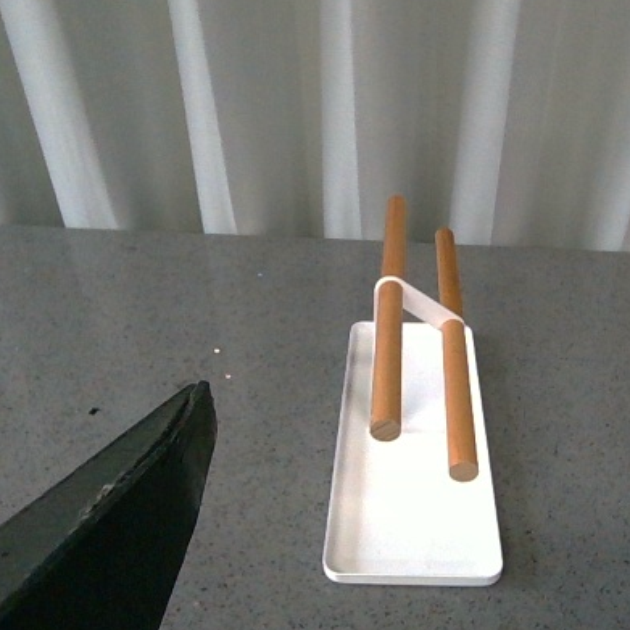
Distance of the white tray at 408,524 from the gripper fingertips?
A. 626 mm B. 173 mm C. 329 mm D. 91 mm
C
